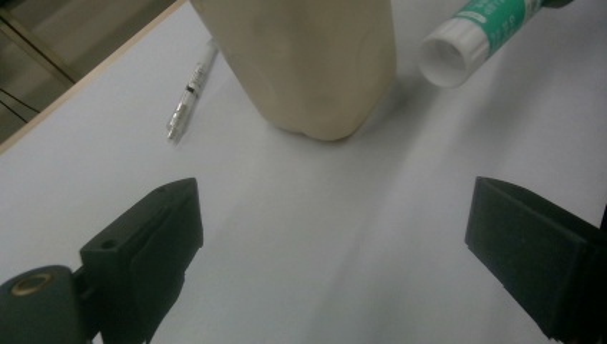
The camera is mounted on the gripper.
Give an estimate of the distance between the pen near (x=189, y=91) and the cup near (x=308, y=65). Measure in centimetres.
17.2 cm
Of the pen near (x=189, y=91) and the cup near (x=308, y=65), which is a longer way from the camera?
the pen
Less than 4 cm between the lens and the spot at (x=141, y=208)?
no
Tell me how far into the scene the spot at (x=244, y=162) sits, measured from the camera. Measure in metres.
0.215 m
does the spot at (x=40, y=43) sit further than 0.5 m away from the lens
yes
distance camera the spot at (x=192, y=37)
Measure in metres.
0.369 m
